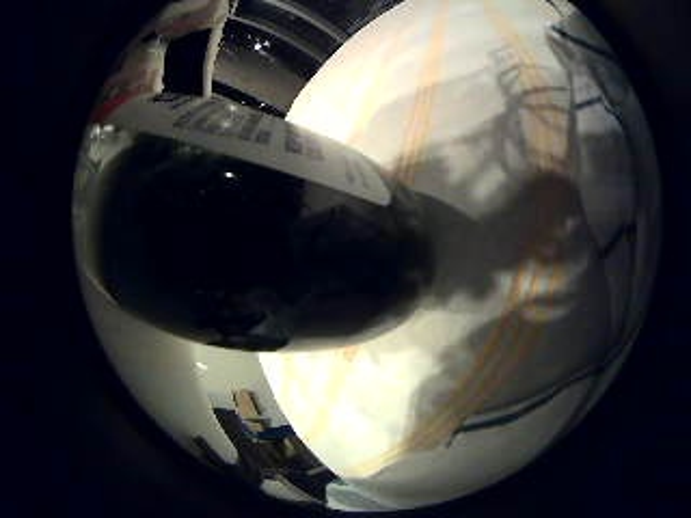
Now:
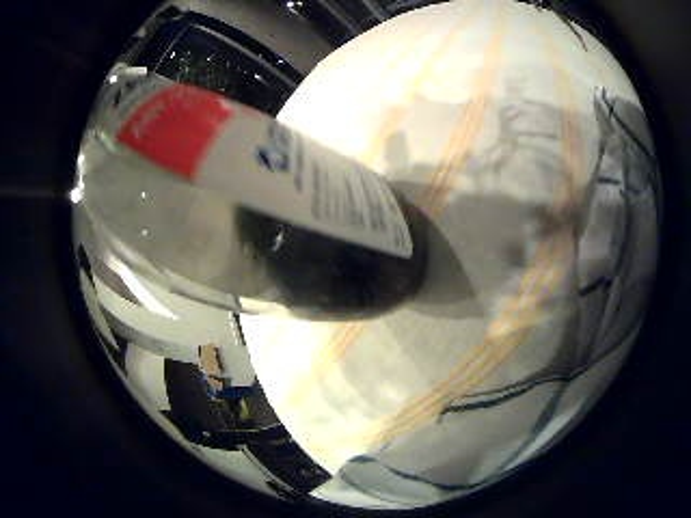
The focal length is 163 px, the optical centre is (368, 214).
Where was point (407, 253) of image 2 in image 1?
moved
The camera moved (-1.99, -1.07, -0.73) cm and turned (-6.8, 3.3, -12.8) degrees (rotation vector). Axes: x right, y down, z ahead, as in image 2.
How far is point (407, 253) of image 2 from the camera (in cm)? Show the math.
Same point in image 1: it moved, so can't triangulate
Estimated depth: about 6.7 cm
